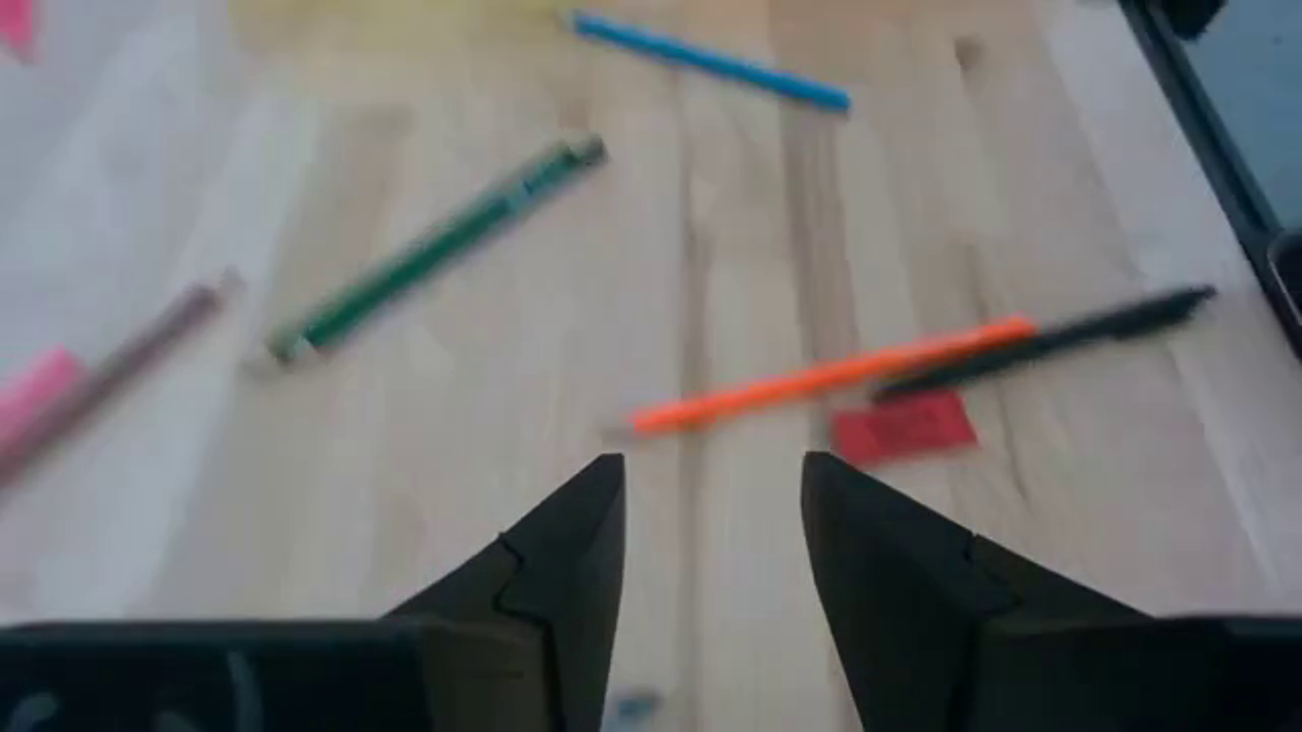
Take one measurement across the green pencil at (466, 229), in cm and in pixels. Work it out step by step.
Real size ≈ 17.5 cm
Edge pixels: (272, 359), (600, 141)
Apparent size = √((600 − 272)² + (359 − 141)²) = 394 px
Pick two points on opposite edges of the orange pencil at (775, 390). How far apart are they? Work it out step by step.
Real size ≈ 16.1 cm
Edge pixels: (630, 428), (1034, 323)
Apparent size = √((1034 − 630)² + (428 − 323)²) = 417 px
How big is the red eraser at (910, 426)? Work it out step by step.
Real size ≈ 5.0 cm
Edge pixels: (833, 442), (966, 416)
Apparent size = √((966 − 833)² + (442 − 416)²) = 136 px
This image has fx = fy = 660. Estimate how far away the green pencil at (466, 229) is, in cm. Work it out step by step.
Distance from the camera = focal length × real size ÷ apparent size = 660 × 17.5 ÷ 394 = 29.3 cm
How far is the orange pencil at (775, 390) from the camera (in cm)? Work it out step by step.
Distance from the camera = focal length × real size ÷ apparent size = 660 × 16.1 ÷ 417 = 25.5 cm
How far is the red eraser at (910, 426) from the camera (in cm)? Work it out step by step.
Distance from the camera = focal length × real size ÷ apparent size = 660 × 5.0 ÷ 136 = 24.3 cm
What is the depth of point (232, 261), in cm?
29.9
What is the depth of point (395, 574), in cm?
22.7
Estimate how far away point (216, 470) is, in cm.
24.9
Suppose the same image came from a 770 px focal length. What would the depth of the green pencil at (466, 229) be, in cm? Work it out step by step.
Distance from the camera = focal length × real size ÷ apparent size = 770 × 17.5 ÷ 394 = 34.2 cm
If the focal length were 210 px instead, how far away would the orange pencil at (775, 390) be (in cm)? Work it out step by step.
Distance from the camera = focal length × real size ÷ apparent size = 210 × 16.1 ÷ 417 = 8.1 cm
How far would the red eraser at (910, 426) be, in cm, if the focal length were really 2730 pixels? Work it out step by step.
Distance from the camera = focal length × real size ÷ apparent size = 2730 × 5.0 ÷ 136 = 100.4 cm
